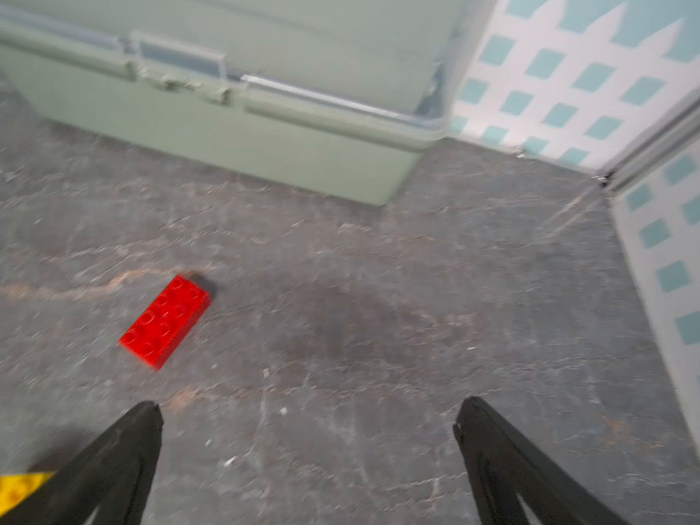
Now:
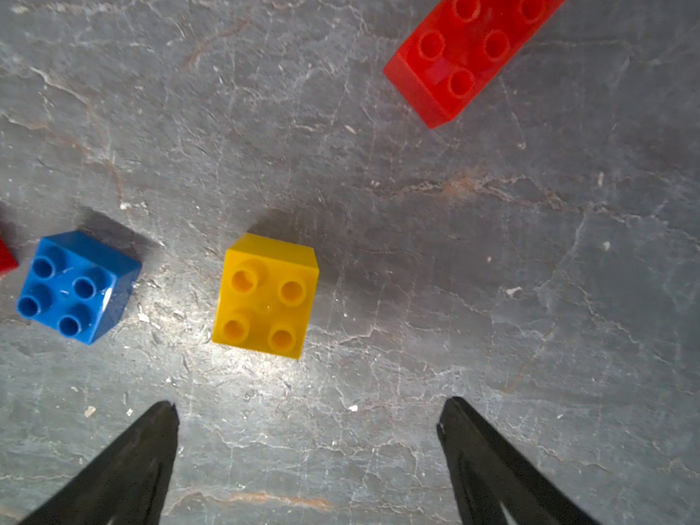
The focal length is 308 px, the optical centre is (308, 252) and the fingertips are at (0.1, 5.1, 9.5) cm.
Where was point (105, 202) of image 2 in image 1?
out of view
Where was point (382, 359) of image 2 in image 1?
out of view
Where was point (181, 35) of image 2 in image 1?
[7, 357]
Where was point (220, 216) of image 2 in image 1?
[8, 464]
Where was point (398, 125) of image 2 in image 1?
[138, 373]
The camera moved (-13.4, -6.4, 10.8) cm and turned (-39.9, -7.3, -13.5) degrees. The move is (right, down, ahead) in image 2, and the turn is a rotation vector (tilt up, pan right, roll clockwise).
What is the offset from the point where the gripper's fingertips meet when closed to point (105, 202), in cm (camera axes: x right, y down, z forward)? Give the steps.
Same point in image 1: out of view, so can't triangulate
Depth by eye ≈ 13.4 cm
Right of the camera ≈ -8.9 cm
Down from the camera ≈ -2.0 cm
Offset = (right, down, depth) − fingertips = (-8.9, -2.0, 13.4) − (0.1, 5.1, 9.5) = (-9.0, -7.1, 3.9) cm
Between the fingers? no
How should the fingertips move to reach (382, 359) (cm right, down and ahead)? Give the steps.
Same point in image 1: out of view, so can't triangulate
Depth by eye ≈ 15.2 cm
Right of the camera ≈ 3.6 cm
Down from the camera ≈ 4.9 cm
Offset = (right, down, depth) − fingertips = (3.6, 4.9, 15.2) − (0.1, 5.1, 9.5) = (3.5, -0.2, 5.7) cm
Between the fingers? no
